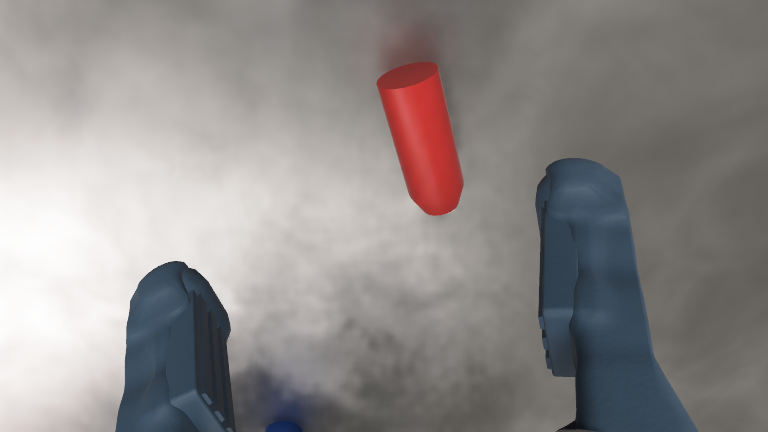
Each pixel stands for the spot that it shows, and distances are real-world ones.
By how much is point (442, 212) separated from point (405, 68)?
4.6cm

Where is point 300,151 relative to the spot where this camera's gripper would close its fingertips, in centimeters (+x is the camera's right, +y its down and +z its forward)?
(-2.4, -2.8, 5.3)

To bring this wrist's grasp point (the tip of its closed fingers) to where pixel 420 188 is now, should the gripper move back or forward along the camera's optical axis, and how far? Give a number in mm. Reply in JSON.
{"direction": "forward", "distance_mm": 42}

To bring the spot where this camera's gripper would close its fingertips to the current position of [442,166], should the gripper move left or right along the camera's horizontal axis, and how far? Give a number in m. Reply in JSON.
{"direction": "right", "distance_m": 0.020}

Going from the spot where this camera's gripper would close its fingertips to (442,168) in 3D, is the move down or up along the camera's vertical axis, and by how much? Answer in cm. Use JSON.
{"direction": "up", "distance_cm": 2.2}

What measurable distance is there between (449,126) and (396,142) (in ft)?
0.053

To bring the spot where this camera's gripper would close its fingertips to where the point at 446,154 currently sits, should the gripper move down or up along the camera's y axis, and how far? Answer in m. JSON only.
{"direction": "up", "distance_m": 0.026}

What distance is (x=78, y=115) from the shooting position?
16.6 centimetres

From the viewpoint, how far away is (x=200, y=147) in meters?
0.174

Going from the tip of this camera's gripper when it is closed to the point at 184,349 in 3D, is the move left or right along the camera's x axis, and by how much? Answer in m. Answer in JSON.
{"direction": "left", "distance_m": 0.034}

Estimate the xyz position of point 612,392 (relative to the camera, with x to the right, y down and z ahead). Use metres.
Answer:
(0.029, 0.023, 0.070)

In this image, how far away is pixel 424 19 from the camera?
0.154 meters

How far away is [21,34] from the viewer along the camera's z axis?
153 millimetres

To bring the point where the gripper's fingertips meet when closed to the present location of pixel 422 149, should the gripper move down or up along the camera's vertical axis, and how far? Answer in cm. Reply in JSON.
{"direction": "up", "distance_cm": 2.7}

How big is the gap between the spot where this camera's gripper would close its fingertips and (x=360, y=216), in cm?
6.8

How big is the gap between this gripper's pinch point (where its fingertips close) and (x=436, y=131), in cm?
4.8

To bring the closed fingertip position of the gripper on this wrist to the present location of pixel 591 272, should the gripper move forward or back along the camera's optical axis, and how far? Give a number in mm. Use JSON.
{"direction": "back", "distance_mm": 35}

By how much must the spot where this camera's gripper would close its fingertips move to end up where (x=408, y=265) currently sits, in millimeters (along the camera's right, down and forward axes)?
(12, 11, 80)

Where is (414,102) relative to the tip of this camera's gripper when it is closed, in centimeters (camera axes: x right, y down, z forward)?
(1.1, -3.9, 2.6)

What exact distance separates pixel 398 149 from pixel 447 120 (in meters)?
0.017
